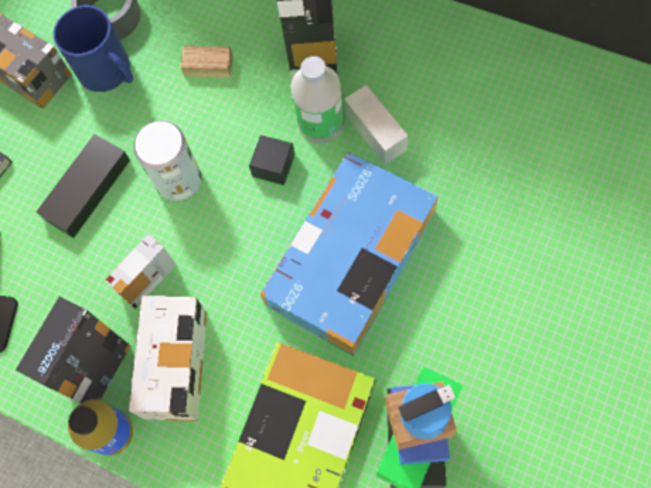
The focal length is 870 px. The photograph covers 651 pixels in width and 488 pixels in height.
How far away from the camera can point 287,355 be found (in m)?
1.073

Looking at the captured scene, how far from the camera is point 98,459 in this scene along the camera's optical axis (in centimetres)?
106.8

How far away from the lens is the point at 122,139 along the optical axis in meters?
1.205

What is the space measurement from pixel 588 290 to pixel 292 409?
15.50 inches

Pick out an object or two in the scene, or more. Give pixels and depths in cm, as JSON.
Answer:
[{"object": "bottle", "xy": [317, 101], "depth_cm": 107.9}]

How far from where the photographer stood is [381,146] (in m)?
1.132

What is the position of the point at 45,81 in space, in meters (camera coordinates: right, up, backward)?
(-0.397, 0.230, -1.197)

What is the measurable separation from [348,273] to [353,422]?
175 mm

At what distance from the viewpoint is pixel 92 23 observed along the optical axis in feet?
3.929

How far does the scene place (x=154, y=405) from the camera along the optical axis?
1009mm

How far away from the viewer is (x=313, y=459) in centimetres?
103.3

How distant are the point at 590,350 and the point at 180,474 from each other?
516 millimetres

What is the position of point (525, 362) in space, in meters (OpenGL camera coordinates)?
(0.241, -0.142, -1.079)

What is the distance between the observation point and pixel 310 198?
1.161m
